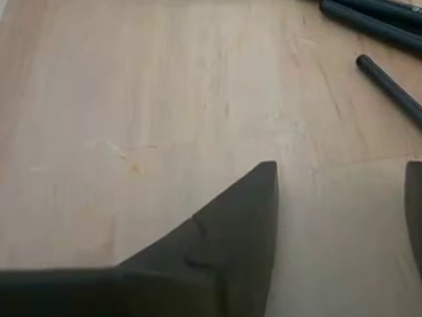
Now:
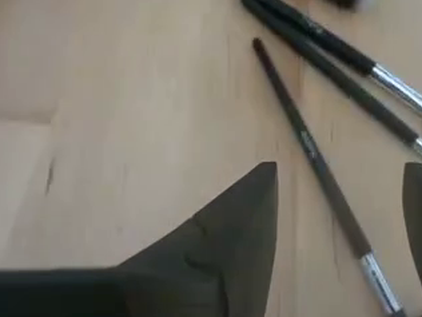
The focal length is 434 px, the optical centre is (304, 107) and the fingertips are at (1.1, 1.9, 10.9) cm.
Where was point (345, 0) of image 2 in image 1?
out of view
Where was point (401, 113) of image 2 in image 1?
out of view
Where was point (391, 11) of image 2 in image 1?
out of view
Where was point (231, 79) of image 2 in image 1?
[344, 119]
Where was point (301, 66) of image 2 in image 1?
out of view
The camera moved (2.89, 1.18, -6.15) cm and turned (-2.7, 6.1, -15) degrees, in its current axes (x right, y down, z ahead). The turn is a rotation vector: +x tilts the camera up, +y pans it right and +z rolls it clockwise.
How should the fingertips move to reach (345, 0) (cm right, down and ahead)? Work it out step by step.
In image 1: out of view, so can't triangulate
Depth by eye ≈ 22.0 cm
Right of the camera = (x - centre x) * depth / focal length = (345 - 304) * 22.0 / 434 = 2.1 cm
Down from the camera = (y - centre y) * depth / focal length = (0 - 107) * 22.0 / 434 = -5.4 cm
Offset = (right, down, depth) - fingertips = (2.1, -5.4, 22.0) - (1.1, 1.9, 10.9) = (1.0, -7.3, 11.1) cm
Between the fingers? no
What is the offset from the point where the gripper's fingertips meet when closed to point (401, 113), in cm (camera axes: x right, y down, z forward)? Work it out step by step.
In image 1: out of view, so can't triangulate
Depth by eye ≈ 19.8 cm
Right of the camera = (x - centre x) * depth / focal length = (401 - 304) * 19.8 / 434 = 4.4 cm
Down from the camera = (y - centre y) * depth / focal length = (113 - 107) * 19.8 / 434 = 0.3 cm
Offset = (right, down, depth) - fingertips = (4.4, 0.3, 19.8) - (1.1, 1.9, 10.9) = (3.3, -1.6, 8.9) cm
Between the fingers? no
